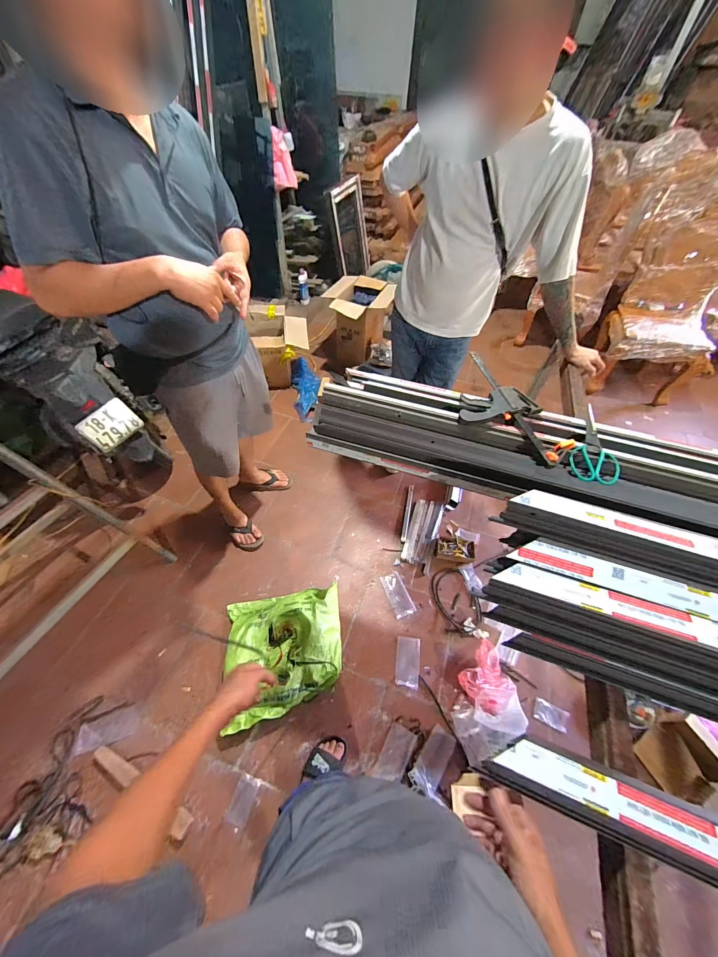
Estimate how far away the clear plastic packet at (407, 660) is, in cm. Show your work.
Edge pixels: (409, 637), (406, 688)
Real size ≈ 20.7 cm
Apparent size = sqrt((409 - 406)^2 + (688 - 637)^2) = 51 px
Focal length ≈ 330 px
Distance from the camera = focal length * real size / apparent size = 330 * 20.7 / 51 = 133.9 cm
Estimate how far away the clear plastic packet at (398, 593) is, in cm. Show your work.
Edge pixels: (389, 574), (407, 617)
Real size ≈ 21.3 cm
Apparent size = sqrt((407 - 389)^2 + (617 - 574)^2) = 47 px
Distance from the camera = focal length * real size / apparent size = 330 * 21.3 / 47 = 149.6 cm
